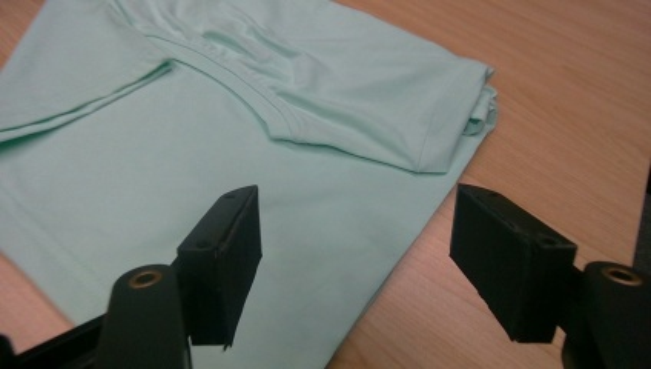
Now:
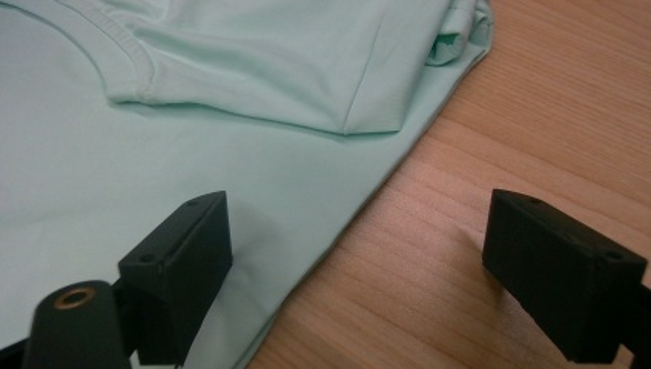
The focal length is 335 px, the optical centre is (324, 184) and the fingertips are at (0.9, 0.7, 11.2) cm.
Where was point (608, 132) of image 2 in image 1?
[557, 193]
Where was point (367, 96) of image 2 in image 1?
[430, 150]
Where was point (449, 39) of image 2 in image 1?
[475, 121]
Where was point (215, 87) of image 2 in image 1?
[339, 138]
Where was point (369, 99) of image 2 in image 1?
[431, 152]
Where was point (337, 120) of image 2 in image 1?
[413, 163]
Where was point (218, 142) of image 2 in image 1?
[342, 172]
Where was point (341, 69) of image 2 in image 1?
[413, 133]
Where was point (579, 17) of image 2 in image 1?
[545, 119]
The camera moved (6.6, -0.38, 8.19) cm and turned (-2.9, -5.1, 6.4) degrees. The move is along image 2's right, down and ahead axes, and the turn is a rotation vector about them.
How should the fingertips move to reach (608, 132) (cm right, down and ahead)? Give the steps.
In image 1: (557, 193)
Lens distortion: small
Corrected for the turn = (557, 193) rotated by (2.9, 5.1, -6.4) degrees = (603, 146)
Parallax in y = 146 - 132 = 14 px
Pixels from centre = 146 - 184 = -38 px
Depth = (focal length * move down - pixels from centre * move ahead) / parallax = (335 * (-0.38) - (-38) * 8.19) / 14 = (-127.3 - (-311.22)) / 14 = 183.92 / 14 = 13.1 cm
Right of the camera = (x - centre x) * depth / focal length = (608 - 324) * 13.1 / 335 = 11.1 cm
Down from the camera = (y - centre y) * depth / focal length = (132 - 184) * 13.1 / 335 = -2.0 cm
Offset = (right, down, depth) - fingertips = (11.1, -2.0, 13.1) - (0.9, 0.7, 11.2) = (10.2, -2.7, 1.9) cm
If I closed now, would that point be between the fingertips? no
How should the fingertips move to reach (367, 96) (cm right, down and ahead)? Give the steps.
In image 1: (430, 150)
Lens distortion: small
Corrected for the turn = (430, 150) rotated by (2.9, 5.1, -6.4) degrees = (459, 118)
Parallax in x = 459 - 367 = 92 px
Pixels from centre = 459 - 324 = 135 px
Depth = (focal length * move right - pixels from centre * move ahead) / parallax = (335 * 6.6 - 135 * 8.19) / 92 = (2211 - 1105.65) / 92 = 1105.35 / 92 = 12.0 cm
Right of the camera = (x - centre x) * depth / focal length = (367 - 324) * 12.0 / 335 = 1.5 cm
Down from the camera = (y - centre y) * depth / focal length = (96 - 184) * 12.0 / 335 = -3.2 cm
Offset = (right, down, depth) - fingertips = (1.5, -3.2, 12.0) - (0.9, 0.7, 11.2) = (0.6, -3.9, 0.8) cm
If I closed now, would that point be between the fingertips? no
